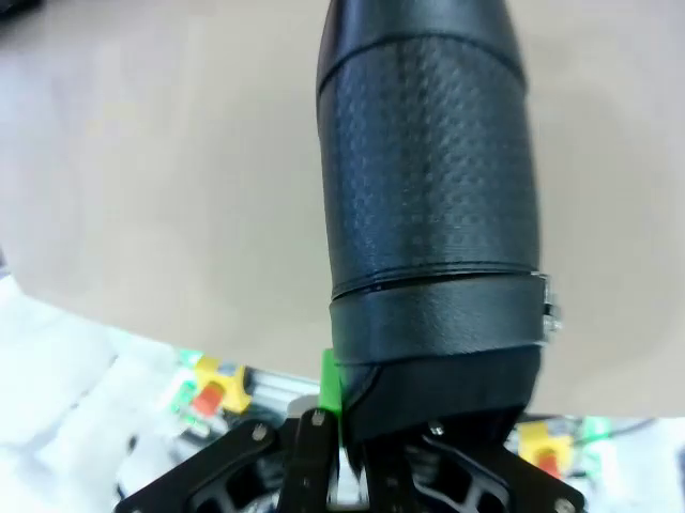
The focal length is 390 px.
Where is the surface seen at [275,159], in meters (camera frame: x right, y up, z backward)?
(-0.048, 0.075, -0.268)

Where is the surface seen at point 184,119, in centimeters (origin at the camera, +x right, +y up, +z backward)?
(-12.2, 11.3, -27.0)

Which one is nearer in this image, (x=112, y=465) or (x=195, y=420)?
(x=112, y=465)

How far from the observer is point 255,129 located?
26.1 centimetres

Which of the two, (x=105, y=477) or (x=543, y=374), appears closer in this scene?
(x=543, y=374)

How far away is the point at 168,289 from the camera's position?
0.36 metres

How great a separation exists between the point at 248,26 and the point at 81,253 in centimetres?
31.7

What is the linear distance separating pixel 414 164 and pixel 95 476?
0.61m

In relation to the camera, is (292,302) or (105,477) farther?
(105,477)

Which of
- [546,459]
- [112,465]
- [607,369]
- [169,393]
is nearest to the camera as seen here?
[607,369]

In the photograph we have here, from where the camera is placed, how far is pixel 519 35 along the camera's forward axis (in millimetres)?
188

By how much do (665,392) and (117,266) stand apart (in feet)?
1.87

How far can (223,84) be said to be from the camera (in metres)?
0.25

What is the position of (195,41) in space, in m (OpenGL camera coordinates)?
(-0.108, 0.165, -0.239)

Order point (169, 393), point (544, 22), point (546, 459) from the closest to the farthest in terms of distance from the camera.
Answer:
point (544, 22) → point (546, 459) → point (169, 393)

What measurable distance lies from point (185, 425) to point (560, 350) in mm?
600

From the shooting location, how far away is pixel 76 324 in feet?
2.29

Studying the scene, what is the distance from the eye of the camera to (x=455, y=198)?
9.0 centimetres

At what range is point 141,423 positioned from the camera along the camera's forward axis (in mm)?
517

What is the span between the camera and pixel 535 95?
0.663 ft

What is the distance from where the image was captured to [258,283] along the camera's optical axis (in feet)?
1.06

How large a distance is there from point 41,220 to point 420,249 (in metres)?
0.49

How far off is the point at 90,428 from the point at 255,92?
522mm
